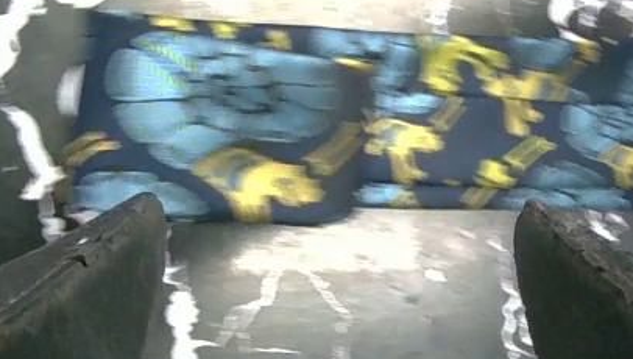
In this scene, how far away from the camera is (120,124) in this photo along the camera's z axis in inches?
8.37

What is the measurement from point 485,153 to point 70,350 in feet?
0.606

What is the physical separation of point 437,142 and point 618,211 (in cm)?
9.5

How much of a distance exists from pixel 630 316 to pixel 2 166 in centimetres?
20.4

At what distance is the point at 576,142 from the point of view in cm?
26.2

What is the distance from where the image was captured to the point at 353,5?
247 millimetres

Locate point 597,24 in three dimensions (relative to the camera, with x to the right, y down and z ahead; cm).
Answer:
(11.7, -6.4, 27.1)

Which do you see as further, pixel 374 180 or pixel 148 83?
pixel 374 180

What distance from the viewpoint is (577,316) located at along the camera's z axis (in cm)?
11.0

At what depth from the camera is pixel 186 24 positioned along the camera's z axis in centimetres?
22.6

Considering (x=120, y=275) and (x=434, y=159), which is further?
(x=434, y=159)

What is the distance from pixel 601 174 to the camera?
266 mm

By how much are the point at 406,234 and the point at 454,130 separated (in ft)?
0.148

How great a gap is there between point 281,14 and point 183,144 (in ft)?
0.205

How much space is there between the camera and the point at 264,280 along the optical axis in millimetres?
253

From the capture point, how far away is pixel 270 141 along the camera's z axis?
0.727 feet

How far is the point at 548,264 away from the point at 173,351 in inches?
6.41

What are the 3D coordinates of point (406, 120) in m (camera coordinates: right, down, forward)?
(0.033, -0.022, 0.246)

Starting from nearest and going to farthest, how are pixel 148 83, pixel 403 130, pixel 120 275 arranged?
pixel 120 275 < pixel 148 83 < pixel 403 130

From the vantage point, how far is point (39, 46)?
0.226 meters

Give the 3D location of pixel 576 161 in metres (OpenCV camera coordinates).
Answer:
(0.103, -0.007, 0.263)

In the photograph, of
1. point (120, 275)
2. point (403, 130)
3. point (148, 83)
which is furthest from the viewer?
point (403, 130)

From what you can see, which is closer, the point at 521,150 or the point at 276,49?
the point at 276,49
